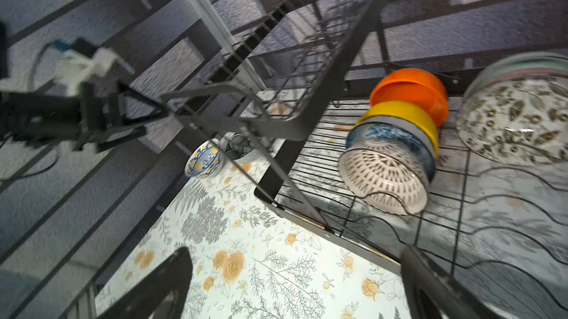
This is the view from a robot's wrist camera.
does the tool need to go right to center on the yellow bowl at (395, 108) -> yes
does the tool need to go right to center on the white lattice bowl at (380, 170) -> yes
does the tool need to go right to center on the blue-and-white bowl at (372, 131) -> yes
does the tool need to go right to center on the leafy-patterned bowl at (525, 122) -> yes
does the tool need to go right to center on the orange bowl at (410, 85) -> yes
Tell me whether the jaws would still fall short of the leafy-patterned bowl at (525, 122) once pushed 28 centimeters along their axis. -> no
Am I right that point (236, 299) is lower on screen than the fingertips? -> yes
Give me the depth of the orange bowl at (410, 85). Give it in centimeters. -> 30.6 centimeters
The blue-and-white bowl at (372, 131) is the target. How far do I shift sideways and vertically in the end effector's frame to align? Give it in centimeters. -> right: 9.5 centimeters / down: 2.4 centimeters
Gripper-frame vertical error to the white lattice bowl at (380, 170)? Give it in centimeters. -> down: 9.6 centimeters
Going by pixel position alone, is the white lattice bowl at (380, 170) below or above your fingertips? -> above
